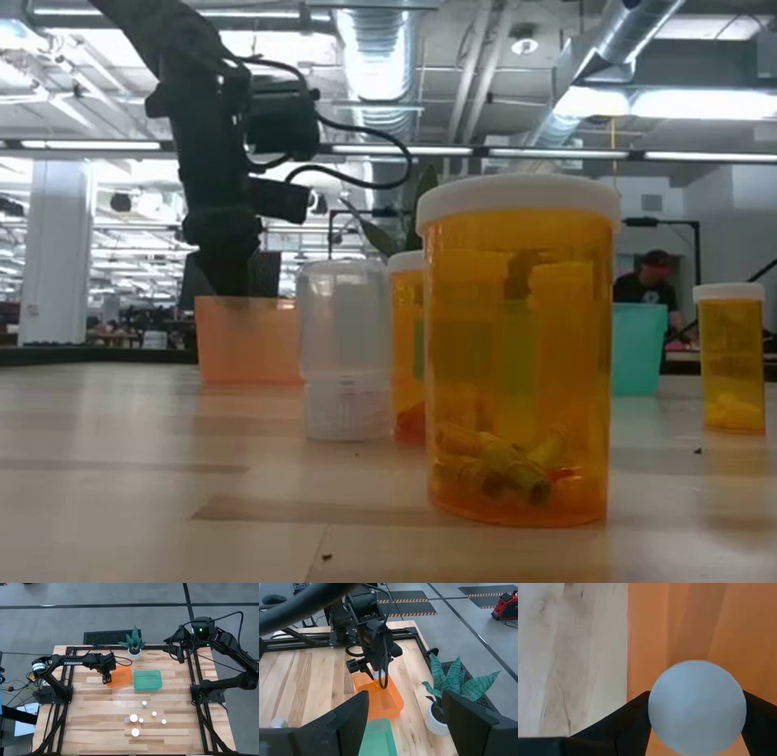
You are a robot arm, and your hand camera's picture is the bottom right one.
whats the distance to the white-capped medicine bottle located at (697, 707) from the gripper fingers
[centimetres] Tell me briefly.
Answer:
Something like 2.3 centimetres.
